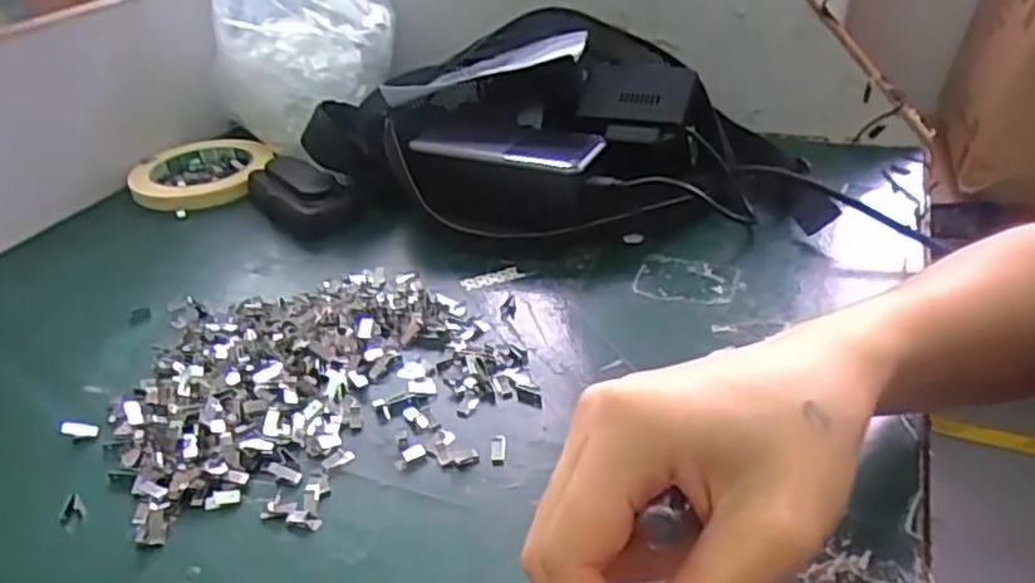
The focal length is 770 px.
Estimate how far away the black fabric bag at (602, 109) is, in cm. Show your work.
Edges: (313, 160), (779, 146)
True size ~ 32.5 cm
Size in the image = sqrt((779 - 313)**2 + (160 - 146)**2) = 466 px
Depth = focal length * true size / size in the image = 770 * 32.5 / 466 = 53.7 cm
